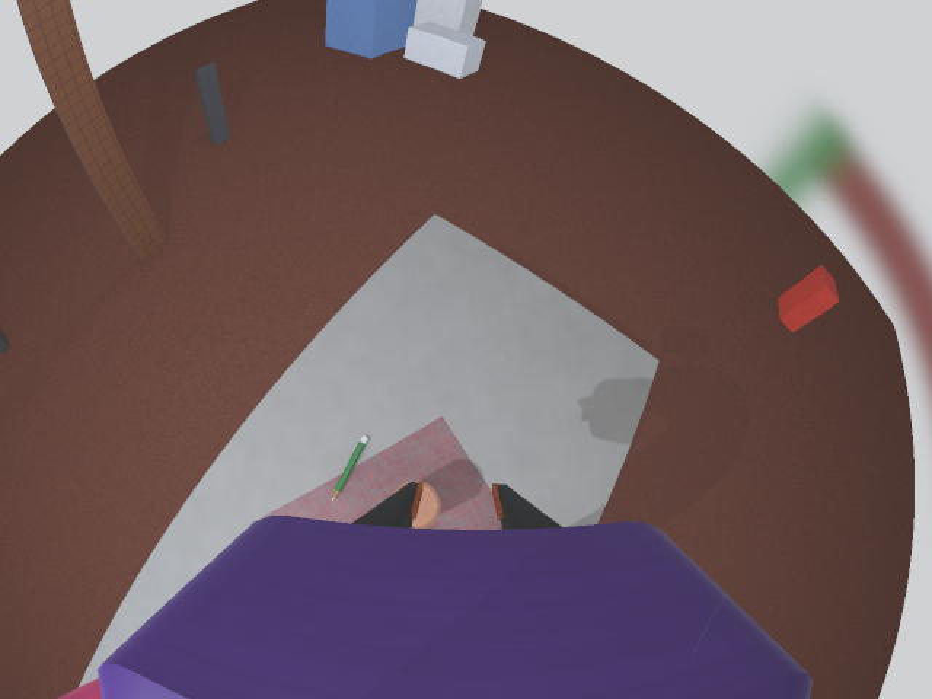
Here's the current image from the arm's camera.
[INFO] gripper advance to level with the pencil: 33.0 cm
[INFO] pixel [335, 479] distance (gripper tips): 39.0 cm
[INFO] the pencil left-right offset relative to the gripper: left: 15.0 cm
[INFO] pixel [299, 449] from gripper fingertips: 41.3 cm
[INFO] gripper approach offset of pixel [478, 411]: 41.3 cm
